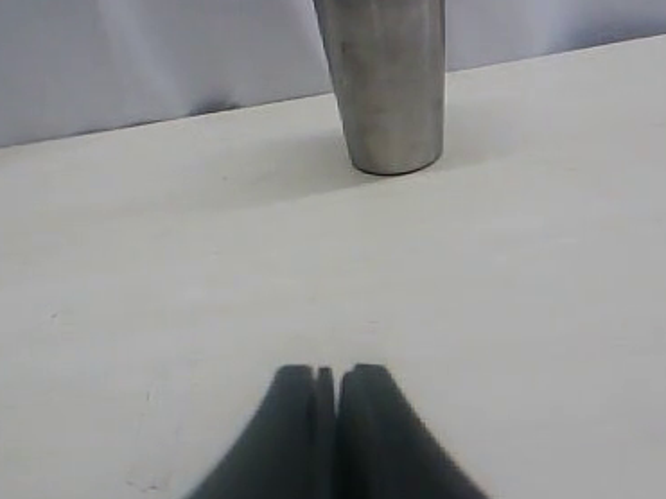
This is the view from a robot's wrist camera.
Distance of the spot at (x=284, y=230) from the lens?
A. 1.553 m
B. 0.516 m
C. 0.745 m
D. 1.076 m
B.
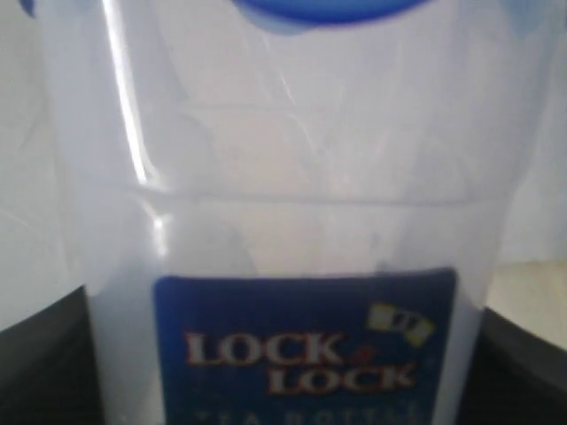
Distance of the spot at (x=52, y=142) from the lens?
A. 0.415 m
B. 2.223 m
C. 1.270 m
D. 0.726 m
A.
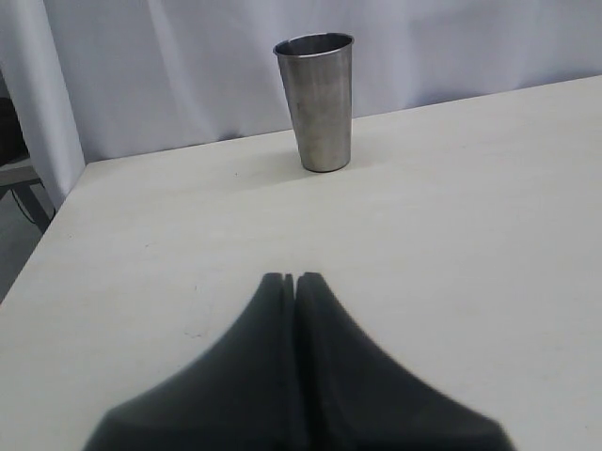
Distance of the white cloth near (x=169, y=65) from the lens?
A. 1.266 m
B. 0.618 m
B.
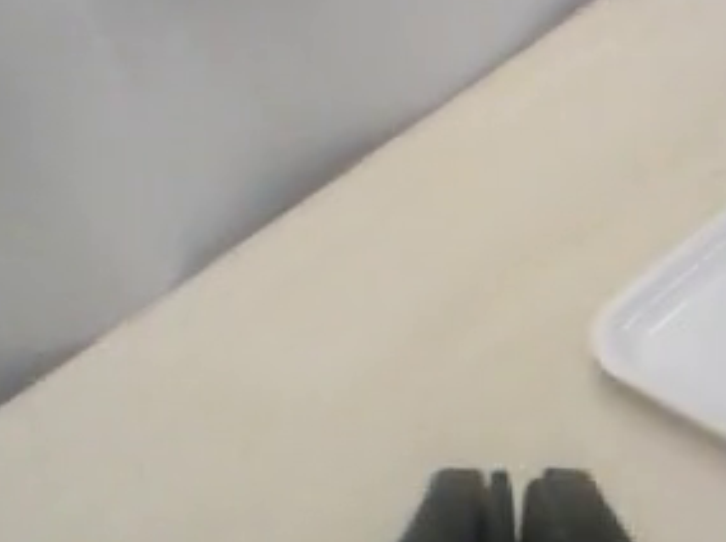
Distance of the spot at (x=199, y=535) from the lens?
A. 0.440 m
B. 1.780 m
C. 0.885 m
A.
